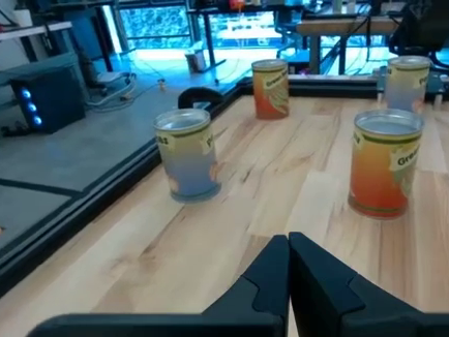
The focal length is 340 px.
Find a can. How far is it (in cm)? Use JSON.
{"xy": [388, 128], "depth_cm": 32.0}
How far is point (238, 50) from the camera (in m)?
4.359
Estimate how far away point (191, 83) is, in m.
3.860
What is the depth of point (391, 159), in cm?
32.3
